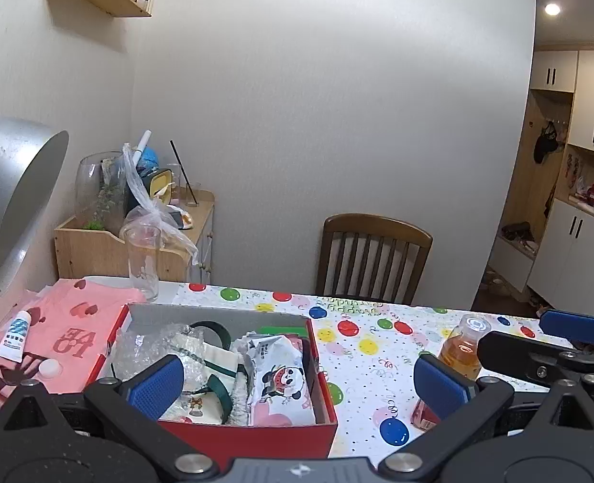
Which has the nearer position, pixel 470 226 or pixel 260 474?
pixel 260 474

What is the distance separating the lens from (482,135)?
1.308 metres

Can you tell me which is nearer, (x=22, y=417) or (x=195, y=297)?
(x=22, y=417)

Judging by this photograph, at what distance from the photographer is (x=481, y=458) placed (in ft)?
0.166

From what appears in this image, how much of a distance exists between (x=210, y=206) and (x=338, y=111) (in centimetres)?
56.8

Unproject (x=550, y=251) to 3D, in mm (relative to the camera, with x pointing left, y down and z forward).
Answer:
(-1966, 32, 2270)

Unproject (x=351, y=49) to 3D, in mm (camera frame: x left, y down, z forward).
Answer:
(-193, -702, 1157)

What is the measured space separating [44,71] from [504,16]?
163.8 cm

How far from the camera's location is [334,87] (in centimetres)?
120.6

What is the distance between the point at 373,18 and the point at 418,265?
3.215 feet

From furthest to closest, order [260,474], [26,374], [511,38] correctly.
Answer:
1. [511,38]
2. [26,374]
3. [260,474]

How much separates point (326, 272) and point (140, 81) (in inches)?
40.44

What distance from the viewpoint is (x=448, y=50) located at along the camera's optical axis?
117.5cm

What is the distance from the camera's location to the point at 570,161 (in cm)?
217.0

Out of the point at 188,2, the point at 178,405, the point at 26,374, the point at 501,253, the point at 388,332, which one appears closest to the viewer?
the point at 178,405

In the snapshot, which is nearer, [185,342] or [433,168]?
[185,342]

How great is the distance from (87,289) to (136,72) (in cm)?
88.0

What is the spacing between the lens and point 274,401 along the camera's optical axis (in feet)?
1.168

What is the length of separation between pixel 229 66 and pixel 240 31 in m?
0.139

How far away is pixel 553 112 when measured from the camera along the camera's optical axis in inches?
99.17

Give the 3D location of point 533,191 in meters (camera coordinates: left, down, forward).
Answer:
(-2.208, -0.511, 2.799)

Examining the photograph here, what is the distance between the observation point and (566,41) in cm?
193.1

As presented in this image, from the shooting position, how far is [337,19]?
3.654ft
